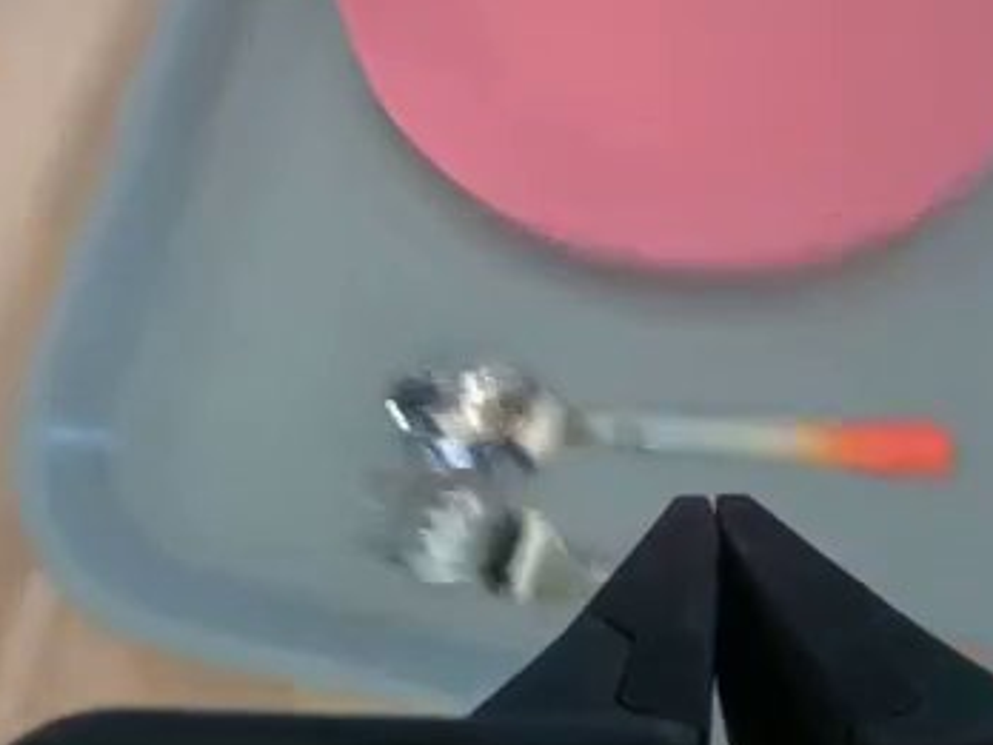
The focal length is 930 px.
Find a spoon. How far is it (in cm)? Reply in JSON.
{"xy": [477, 412], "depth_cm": 29.6}
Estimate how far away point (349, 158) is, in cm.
31.7
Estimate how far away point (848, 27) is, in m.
0.315
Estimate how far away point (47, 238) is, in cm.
31.5
